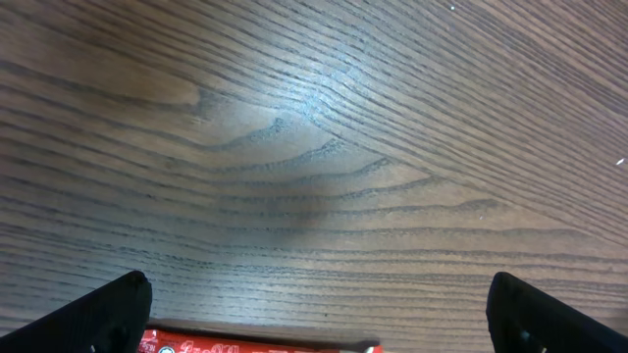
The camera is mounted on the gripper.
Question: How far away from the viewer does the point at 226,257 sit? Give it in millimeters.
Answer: Around 166 millimeters

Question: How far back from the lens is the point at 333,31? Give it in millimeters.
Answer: Around 150 millimeters

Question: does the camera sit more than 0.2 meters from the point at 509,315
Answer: Nope

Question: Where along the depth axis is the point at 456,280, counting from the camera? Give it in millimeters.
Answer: Around 212 millimeters

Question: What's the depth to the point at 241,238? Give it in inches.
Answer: Around 6.5 inches

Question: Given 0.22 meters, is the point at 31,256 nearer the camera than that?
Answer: Yep

